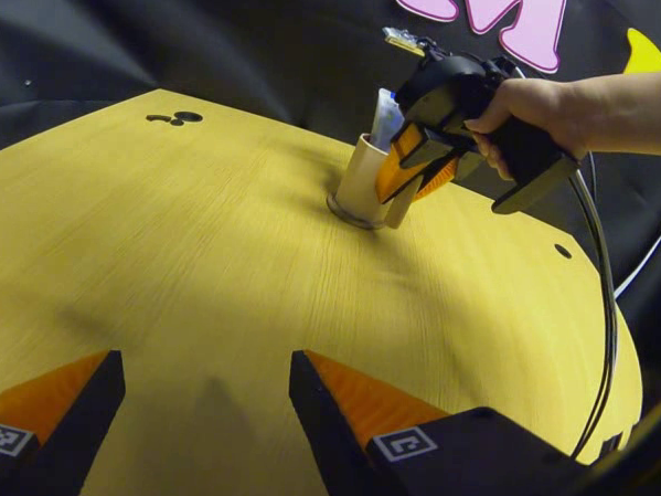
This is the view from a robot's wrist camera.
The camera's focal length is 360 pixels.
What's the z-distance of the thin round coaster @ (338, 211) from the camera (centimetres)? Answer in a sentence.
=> The camera is 44.6 cm from the thin round coaster @ (338, 211).
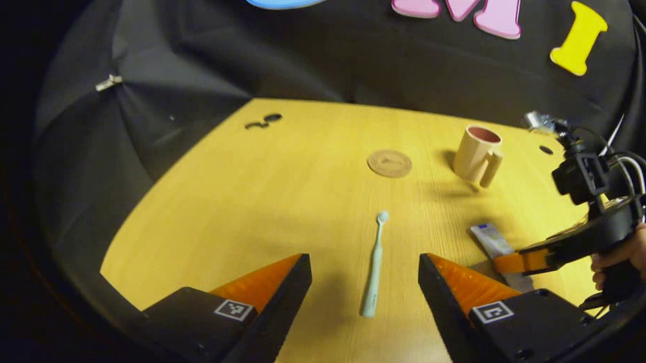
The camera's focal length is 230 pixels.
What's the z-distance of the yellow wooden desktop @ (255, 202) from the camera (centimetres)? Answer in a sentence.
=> The camera is 36.4 cm from the yellow wooden desktop @ (255, 202).
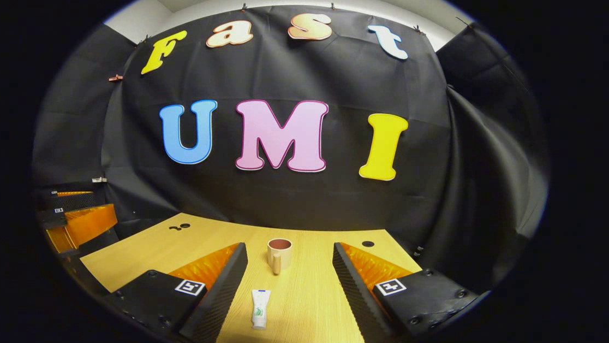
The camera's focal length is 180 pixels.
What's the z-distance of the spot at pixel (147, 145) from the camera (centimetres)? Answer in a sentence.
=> The camera is 62.6 cm from the spot at pixel (147, 145).
